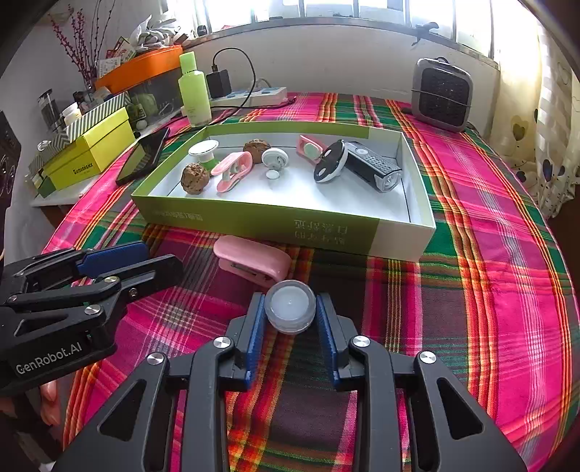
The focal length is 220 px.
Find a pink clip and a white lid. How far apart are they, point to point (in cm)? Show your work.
Pink clip: at (236, 166), depth ~ 20.8 cm
White lid: at (290, 302), depth ~ 11.3 cm
Difference in the image plane ~ 11.9 cm
Depth difference = 20.8 - 11.3 = 9.5 cm
Straight-line distance = sqrt(difference in the image plane**2 + depth difference**2) = sqrt(11.9**2 + 9.5**2) = 15.2 cm
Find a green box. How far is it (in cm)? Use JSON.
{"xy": [343, 214], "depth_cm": 12.2}
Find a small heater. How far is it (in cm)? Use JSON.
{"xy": [442, 87], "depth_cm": 24.5}
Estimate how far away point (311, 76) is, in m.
0.48
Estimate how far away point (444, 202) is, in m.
0.17
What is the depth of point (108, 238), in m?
0.19
